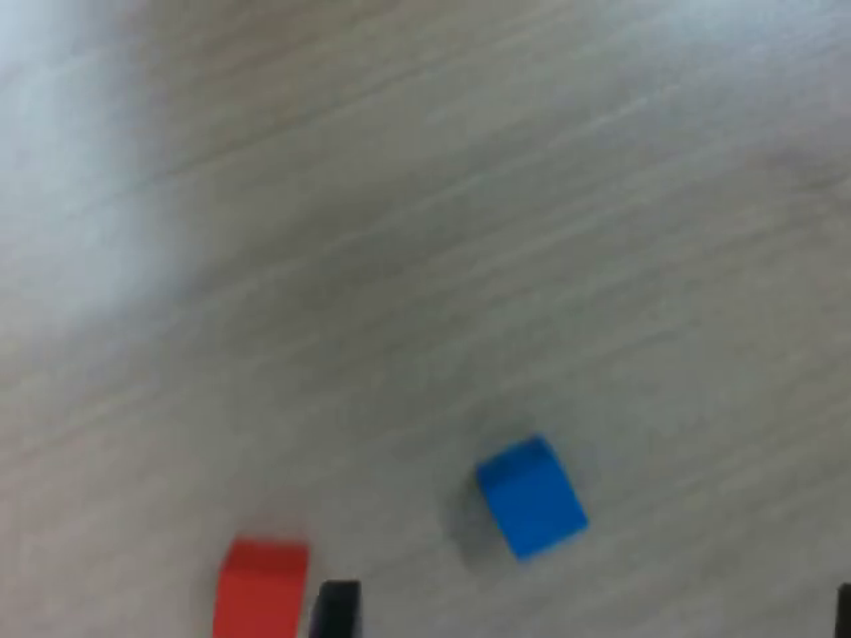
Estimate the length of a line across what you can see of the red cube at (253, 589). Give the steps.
True size ≈ 2.6 cm
Opposite edges: (218, 586), (302, 595)
Size in pixels = √((302 − 218)² + (595 − 586)²) = 84 px
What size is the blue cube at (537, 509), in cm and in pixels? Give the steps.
True size ≈ 3.4 cm
Opposite edges: (507, 450), (554, 543)
Size in pixels = √((554 − 507)² + (543 − 450)²) = 104 px
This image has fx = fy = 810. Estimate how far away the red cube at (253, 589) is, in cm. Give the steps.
Depth = focal length × true size ÷ size in pixels = 810 × 2.6 ÷ 84 = 25.1 cm
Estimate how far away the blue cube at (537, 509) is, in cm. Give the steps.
Depth = focal length × true size ÷ size in pixels = 810 × 3.4 ÷ 104 = 26.5 cm
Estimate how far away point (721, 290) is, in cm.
27.6
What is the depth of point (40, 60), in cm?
25.2
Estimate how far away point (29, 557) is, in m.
0.27
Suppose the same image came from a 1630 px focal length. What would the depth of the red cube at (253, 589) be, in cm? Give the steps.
Depth = focal length × true size ÷ size in pixels = 1630 × 2.6 ÷ 84 = 50.5 cm
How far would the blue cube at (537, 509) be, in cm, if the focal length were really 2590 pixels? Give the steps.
Depth = focal length × true size ÷ size in pixels = 2590 × 3.4 ÷ 104 = 84.7 cm
